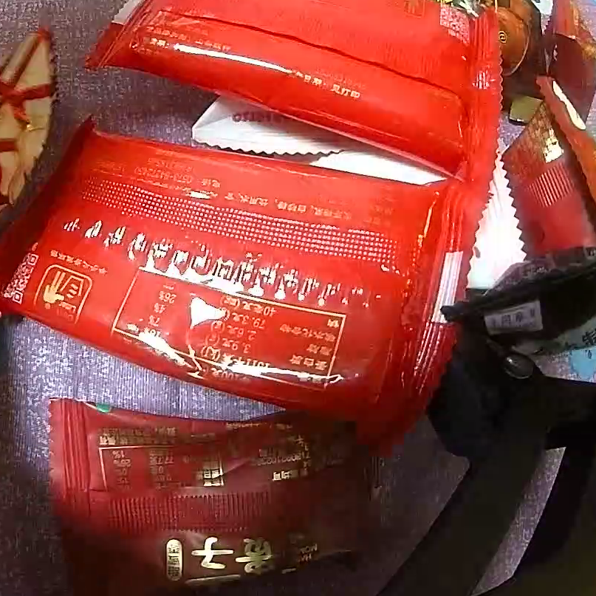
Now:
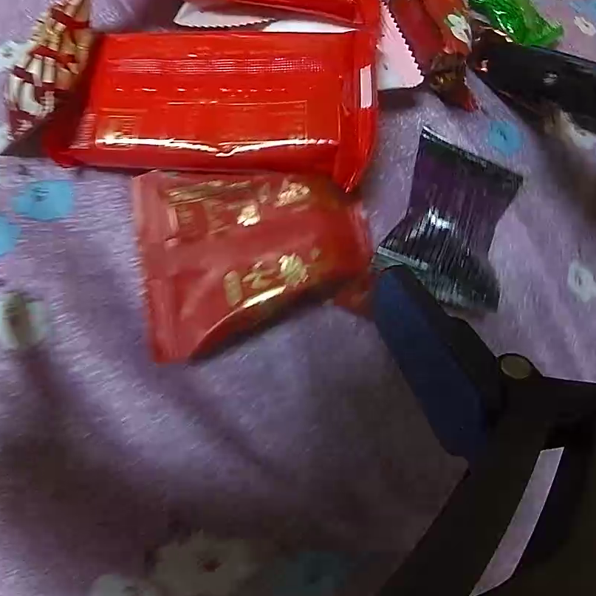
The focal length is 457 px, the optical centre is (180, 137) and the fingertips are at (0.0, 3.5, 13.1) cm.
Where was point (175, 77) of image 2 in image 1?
[162, 224]
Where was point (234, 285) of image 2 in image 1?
[177, 558]
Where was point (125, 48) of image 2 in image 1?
[108, 158]
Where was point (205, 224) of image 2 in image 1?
[147, 478]
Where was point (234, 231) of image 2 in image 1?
[187, 492]
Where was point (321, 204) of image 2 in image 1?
[322, 465]
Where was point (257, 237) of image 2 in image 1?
[218, 504]
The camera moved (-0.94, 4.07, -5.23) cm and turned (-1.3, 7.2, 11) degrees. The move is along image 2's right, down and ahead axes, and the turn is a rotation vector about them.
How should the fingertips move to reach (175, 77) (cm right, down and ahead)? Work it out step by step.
Match in image 1: (162, 224)
Lens distortion: small
Corrected for the turn = (162, 224) rotated by (1.3, -7.2, -11) degrees = (121, 222)
Parallax in y = 222 − 77 = 145 px
Pixels from centre = 222 − 137 = 85 px
Depth = (focal length × move down − pixels from centre × move ahead) / parallax = (457 × 4.07 − 85 × (-5.23)) / 145 = (1859.99 − (-444.55)) / 145 = 2304.54 / 145 = 15.9 cm
Right of the camera = (x − centre x) × depth / focal length = (175 − 180) × 15.9 / 457 = -0.2 cm
Down from the camera = (y − centre y) × depth / focal length = (77 − 137) × 15.9 / 457 = -2.1 cm
Offset = (right, down, depth) − fingertips = (-0.2, -2.1, 15.9) − (0.0, 3.5, 13.1) = (-0.2, -5.6, 2.8) cm
Between the fingers? no
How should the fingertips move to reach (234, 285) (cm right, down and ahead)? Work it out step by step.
Match in image 1: (177, 558)
Lens distortion: too large to triangulate
Estimated depth ≈ 11.2 cm
Right of the camera ≈ 1.4 cm
Down from the camera ≈ 3.8 cm
Offset = (right, down, depth) − fingertips = (1.4, 3.8, 11.2) − (0.0, 3.5, 13.1) = (1.4, 0.3, -1.9) cm
Between the fingers? yes
